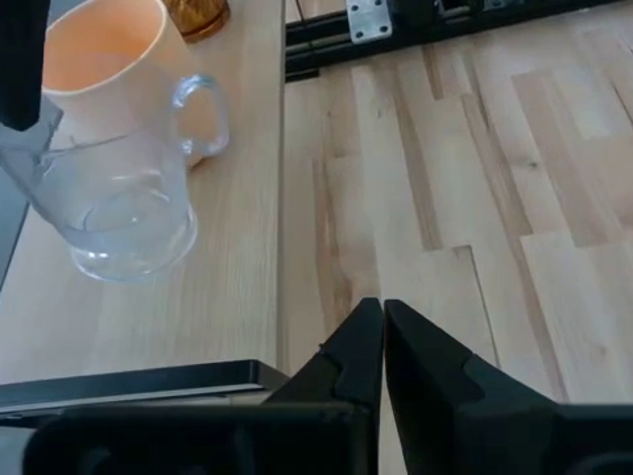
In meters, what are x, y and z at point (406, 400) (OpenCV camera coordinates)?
(0.017, 0.030, 0.078)

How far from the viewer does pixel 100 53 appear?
0.930ft

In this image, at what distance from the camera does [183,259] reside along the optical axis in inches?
10.85

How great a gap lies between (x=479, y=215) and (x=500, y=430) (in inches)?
15.01

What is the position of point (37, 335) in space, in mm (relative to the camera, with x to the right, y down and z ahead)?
(-174, 62, 276)

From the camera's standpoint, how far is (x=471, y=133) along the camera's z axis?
441 mm

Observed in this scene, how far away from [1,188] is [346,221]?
2022mm

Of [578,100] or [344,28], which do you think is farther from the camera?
[344,28]

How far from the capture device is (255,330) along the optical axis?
0.791 ft

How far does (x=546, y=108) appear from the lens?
1.418 feet

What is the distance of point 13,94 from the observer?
0.584 feet

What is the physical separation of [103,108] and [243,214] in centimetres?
9.8

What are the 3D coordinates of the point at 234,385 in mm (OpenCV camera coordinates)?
(-38, 69, 199)

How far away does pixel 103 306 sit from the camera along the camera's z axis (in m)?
0.274

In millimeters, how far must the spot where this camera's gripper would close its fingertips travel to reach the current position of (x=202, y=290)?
176

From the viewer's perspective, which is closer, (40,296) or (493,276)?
(40,296)

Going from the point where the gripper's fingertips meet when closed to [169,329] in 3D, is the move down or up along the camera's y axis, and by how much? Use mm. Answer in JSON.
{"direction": "down", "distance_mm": 34}

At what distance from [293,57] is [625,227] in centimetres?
41.2

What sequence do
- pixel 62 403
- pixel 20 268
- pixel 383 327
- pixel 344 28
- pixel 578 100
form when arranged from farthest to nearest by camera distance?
pixel 344 28 → pixel 578 100 → pixel 20 268 → pixel 62 403 → pixel 383 327

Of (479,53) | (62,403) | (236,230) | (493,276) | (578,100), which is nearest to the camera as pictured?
(62,403)

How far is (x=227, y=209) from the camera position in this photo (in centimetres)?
28.6

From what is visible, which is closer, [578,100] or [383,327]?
[383,327]

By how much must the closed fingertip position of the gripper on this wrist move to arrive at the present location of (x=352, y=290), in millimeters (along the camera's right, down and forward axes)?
(17, 29, 286)

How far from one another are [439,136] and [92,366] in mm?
374

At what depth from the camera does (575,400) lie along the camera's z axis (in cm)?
30.7

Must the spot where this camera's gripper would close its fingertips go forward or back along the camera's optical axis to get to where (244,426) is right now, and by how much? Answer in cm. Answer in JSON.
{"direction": "back", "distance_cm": 7.3}

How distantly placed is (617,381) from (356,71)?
42.1 centimetres
